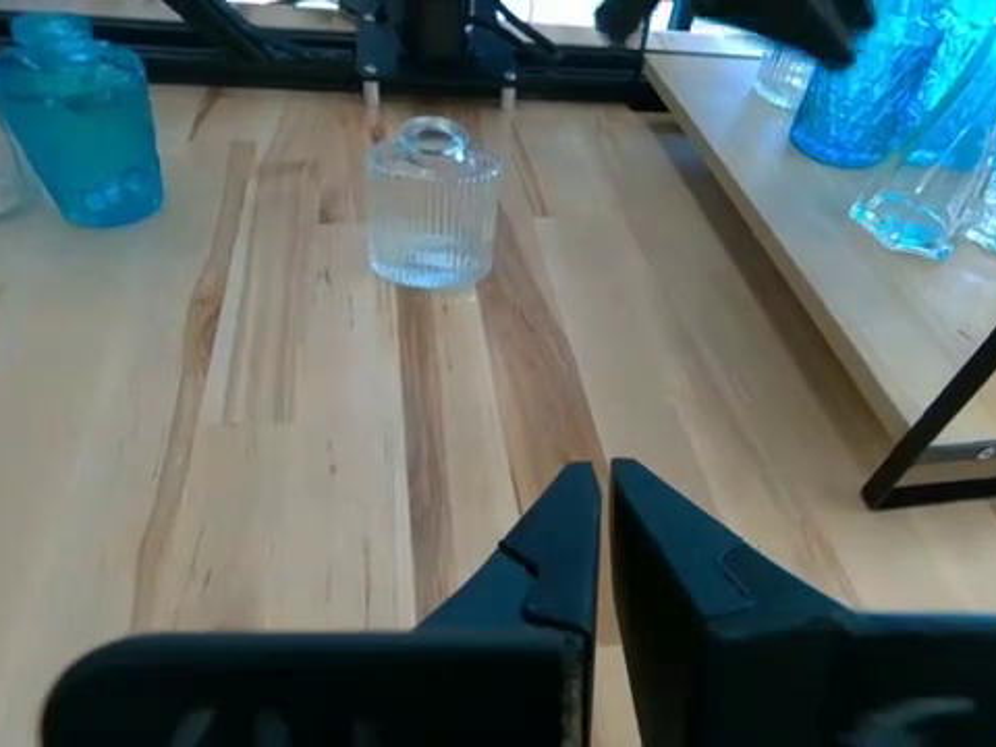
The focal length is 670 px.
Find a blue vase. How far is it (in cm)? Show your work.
Position in the image: (65, 81)
Endpoints: (25, 152), (143, 78)
Span in the image = √((143 − 25)² + (152 − 78)²) = 139 px
True span ≈ 6.9 cm
Depth = focal length × true span / span in the image = 670 × 6.9 / 139 = 33.3 cm
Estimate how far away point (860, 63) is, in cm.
40.8
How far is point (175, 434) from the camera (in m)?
0.28
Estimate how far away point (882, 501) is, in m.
0.30
